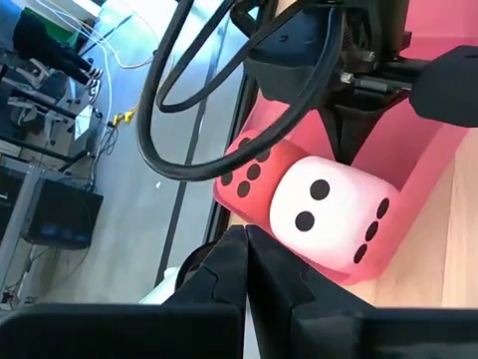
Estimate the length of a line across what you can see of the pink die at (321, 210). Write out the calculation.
True size ≈ 8.9 cm
Endpoints: (275, 193), (378, 232)
Apparent size = √((378 - 275)² + (232 - 193)²) = 110 px
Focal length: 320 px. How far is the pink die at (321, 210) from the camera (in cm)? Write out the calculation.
Distance from the camera = focal length × true size / apparent size = 320 × 8.9 / 110 = 25.9 cm
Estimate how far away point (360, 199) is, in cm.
23.4
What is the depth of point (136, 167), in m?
2.509
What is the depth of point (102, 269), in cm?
239.2
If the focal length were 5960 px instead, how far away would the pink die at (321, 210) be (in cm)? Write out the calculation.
Distance from the camera = focal length × true size / apparent size = 5960 × 8.9 / 110 = 482.2 cm
